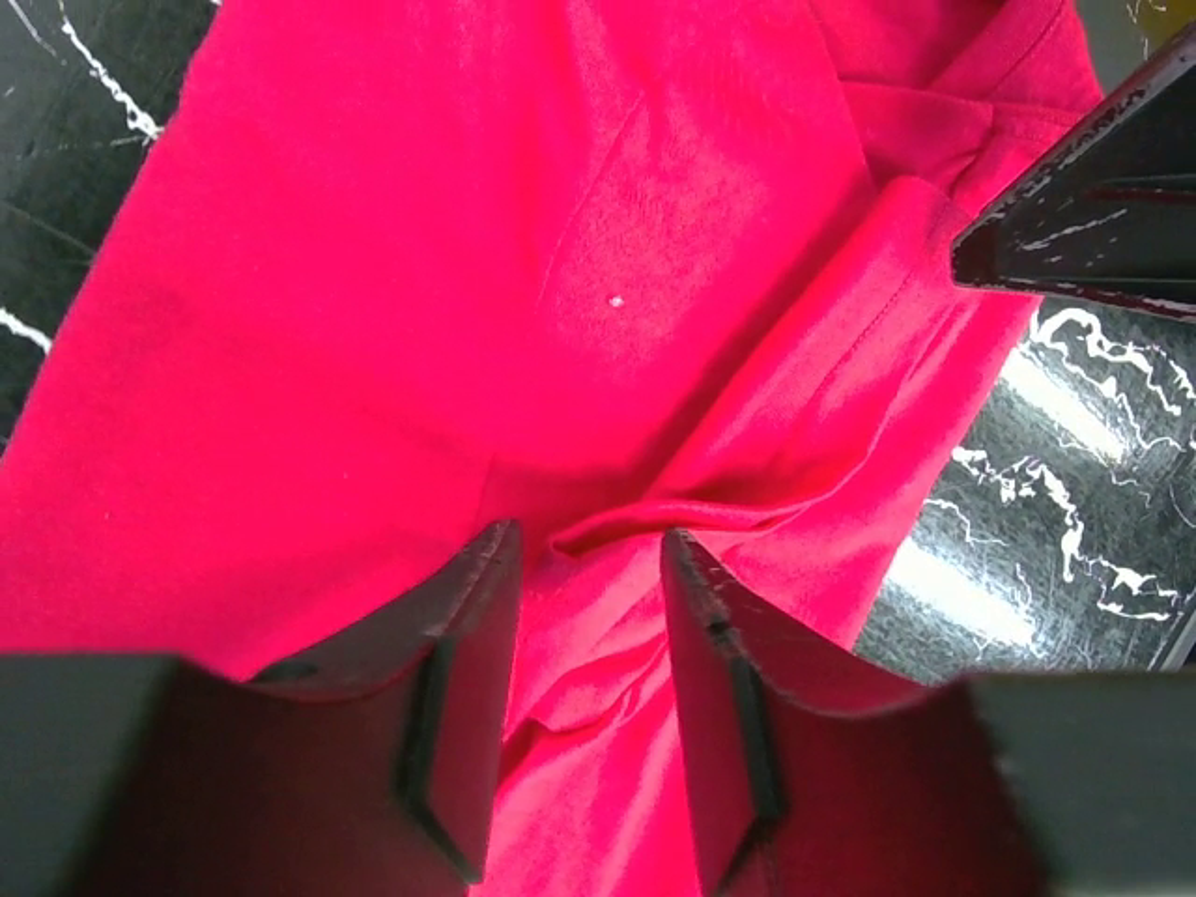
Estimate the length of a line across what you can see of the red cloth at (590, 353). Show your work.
Actual span ~ 21.4 cm
Edges: (164, 134), (912, 519)
Apparent span = sqrt((912 - 164)**2 + (519 - 134)**2) = 841 px
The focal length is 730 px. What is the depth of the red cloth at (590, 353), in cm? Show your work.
Depth = focal length * actual span / apparent span = 730 * 21.4 / 841 = 18.6 cm
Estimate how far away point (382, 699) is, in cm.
6.3
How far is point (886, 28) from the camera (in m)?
0.192
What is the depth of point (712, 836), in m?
0.090
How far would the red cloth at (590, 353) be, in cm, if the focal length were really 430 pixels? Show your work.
Depth = focal length * actual span / apparent span = 430 * 21.4 / 841 = 10.9 cm
